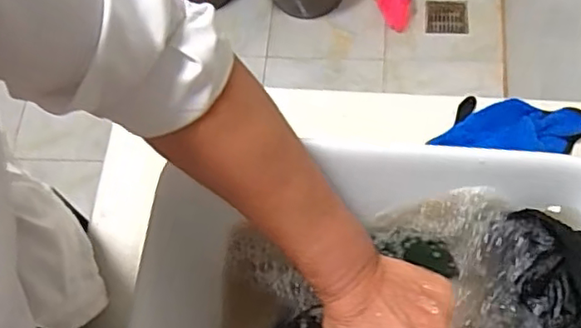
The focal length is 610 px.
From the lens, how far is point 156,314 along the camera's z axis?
54.9 cm

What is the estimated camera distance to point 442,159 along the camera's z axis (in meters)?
0.469

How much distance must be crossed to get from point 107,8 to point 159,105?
6.7 cm

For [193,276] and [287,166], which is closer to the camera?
[287,166]

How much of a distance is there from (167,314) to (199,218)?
0.292 feet

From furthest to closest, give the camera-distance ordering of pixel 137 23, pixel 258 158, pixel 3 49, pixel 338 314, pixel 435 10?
1. pixel 435 10
2. pixel 338 314
3. pixel 258 158
4. pixel 137 23
5. pixel 3 49

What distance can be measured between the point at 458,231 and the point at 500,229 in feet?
0.107

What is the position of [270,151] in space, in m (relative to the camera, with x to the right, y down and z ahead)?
(-0.012, -0.008, 0.407)

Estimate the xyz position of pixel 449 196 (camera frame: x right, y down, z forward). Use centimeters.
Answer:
(12.9, 2.6, 48.8)

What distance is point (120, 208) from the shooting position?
616mm

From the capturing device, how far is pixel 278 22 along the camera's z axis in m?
1.579

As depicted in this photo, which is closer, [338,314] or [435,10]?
[338,314]

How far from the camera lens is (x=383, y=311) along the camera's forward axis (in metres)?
0.438

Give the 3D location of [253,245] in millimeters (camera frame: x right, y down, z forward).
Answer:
(-31, 70, 539)

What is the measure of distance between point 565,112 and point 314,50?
104.9 cm

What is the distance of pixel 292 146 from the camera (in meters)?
0.422

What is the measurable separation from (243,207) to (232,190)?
1.7cm

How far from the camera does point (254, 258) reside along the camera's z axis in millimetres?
535

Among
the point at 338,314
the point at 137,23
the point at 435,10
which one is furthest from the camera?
the point at 435,10

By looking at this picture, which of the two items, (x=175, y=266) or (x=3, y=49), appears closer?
(x=3, y=49)

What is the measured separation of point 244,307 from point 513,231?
23.2cm

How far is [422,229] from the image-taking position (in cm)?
49.2

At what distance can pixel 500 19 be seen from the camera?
153.5cm
